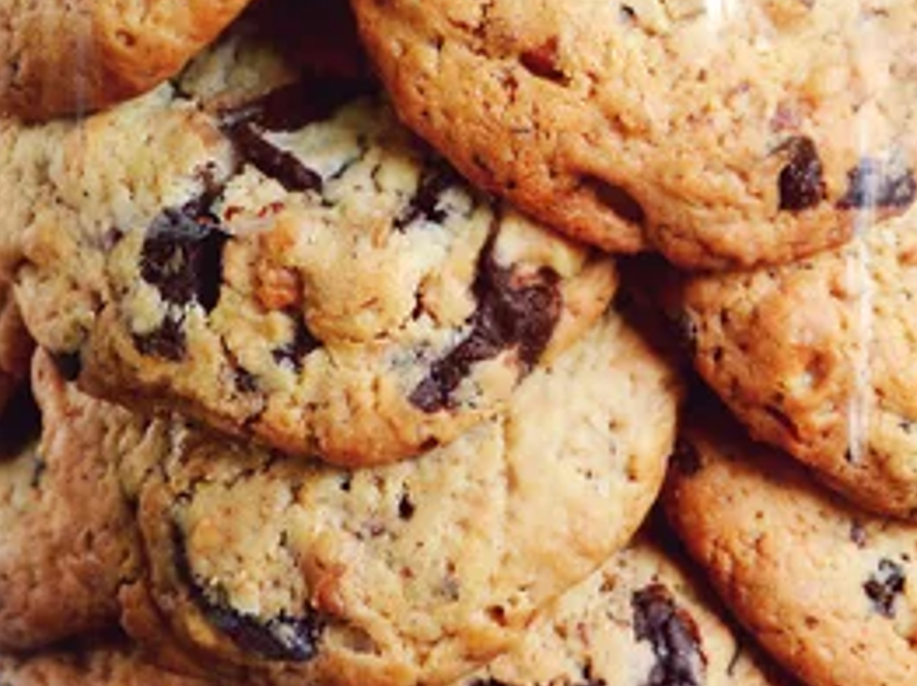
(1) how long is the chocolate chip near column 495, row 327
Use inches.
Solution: 0.9 in.
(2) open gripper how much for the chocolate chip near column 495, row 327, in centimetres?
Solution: 1.1 cm.
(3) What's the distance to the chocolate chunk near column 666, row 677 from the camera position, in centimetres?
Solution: 46.3 cm.
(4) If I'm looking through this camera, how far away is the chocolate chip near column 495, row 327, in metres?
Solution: 0.447 m.
